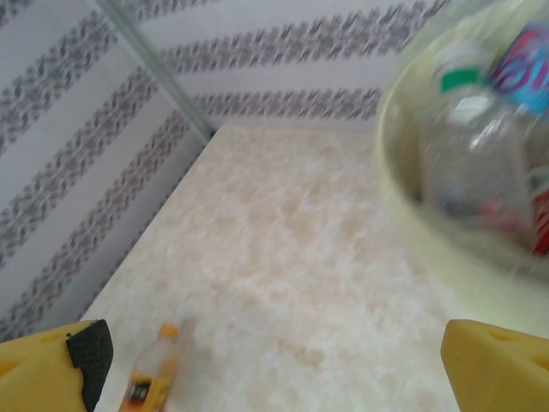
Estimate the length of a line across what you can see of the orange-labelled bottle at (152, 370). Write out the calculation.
Physical span: about 6.2 cm
Opposite edges: (136, 364), (173, 378)
Span in the image = sqrt((173 - 136)^2 + (378 - 364)^2) = 40 px
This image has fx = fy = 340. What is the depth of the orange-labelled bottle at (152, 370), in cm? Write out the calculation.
Distance from the camera = focal length * physical span / span in the image = 340 * 6.2 / 40 = 52.7 cm
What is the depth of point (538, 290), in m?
0.144
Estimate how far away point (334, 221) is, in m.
0.582
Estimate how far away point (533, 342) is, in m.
0.075
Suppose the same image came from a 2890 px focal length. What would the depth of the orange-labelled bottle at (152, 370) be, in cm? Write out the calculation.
Distance from the camera = focal length * physical span / span in the image = 2890 * 6.2 / 40 = 447.9 cm
